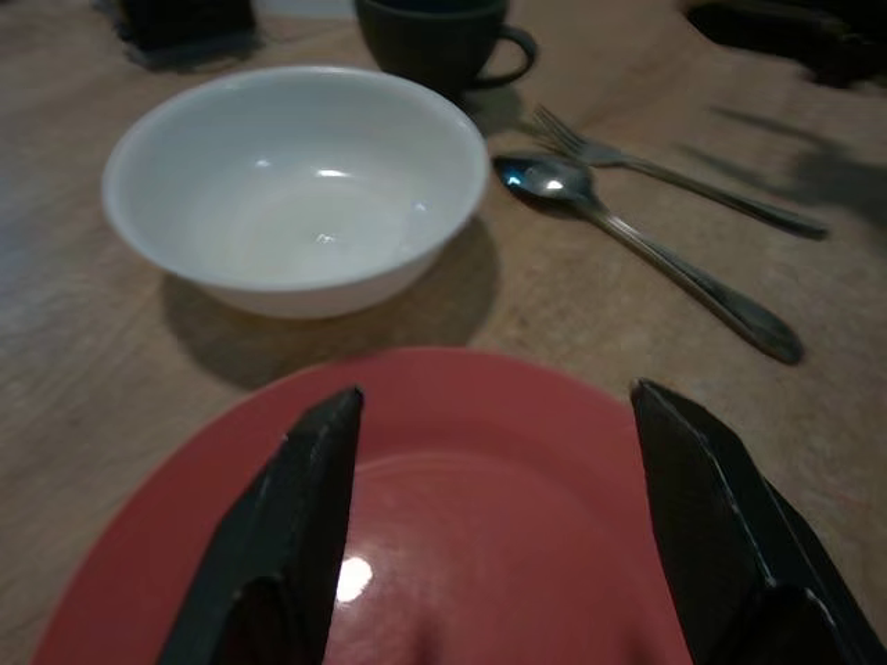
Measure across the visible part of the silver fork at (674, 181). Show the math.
True span ~ 17.1 cm
Edge pixels: (537, 123), (807, 238)
Apparent span = sqrt((807 - 537)**2 + (238 - 123)**2) = 293 px
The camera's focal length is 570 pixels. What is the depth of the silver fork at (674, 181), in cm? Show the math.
Depth = focal length * true span / apparent span = 570 * 17.1 / 293 = 33.3 cm
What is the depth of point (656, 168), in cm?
33.6
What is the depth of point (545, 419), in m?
0.202
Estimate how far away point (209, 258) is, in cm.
24.4
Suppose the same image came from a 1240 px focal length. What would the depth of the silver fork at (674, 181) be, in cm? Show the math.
Depth = focal length * true span / apparent span = 1240 * 17.1 / 293 = 72.4 cm
